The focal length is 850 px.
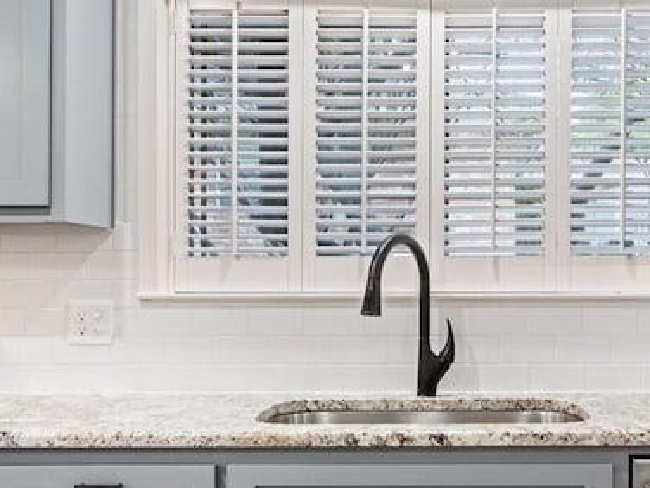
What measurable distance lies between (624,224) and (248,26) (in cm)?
122

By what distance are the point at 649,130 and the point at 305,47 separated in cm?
101

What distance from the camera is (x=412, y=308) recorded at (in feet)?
7.82

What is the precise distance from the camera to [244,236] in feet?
8.12

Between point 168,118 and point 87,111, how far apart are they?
0.82 ft

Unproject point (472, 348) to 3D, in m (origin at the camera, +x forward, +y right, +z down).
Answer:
(2.35, 0.42, 0.30)

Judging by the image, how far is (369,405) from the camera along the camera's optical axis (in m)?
2.29

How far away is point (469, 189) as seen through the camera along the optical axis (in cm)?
241

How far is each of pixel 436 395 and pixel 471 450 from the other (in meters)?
0.57

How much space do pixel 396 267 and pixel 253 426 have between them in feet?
2.45

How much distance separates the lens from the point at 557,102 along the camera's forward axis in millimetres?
2380

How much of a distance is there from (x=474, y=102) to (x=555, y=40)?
0.96ft

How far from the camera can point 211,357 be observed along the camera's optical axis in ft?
7.97

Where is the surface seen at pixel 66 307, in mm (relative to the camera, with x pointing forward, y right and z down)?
(2474, -725, 181)

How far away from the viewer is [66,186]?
2171mm

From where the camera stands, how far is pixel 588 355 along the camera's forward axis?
2.31 meters

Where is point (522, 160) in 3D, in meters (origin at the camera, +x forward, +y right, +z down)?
(2.40, 0.57, -0.24)

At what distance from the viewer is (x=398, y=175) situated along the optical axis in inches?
95.8
